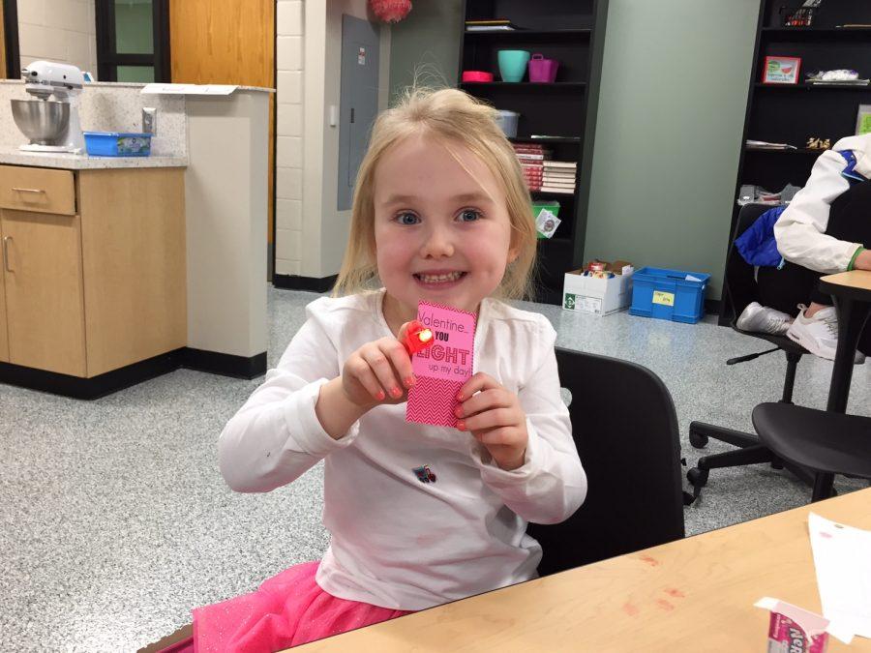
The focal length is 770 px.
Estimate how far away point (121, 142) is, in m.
3.049
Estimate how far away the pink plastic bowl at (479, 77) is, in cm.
526.6
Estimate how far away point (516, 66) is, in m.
5.164
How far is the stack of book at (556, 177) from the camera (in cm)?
510.5
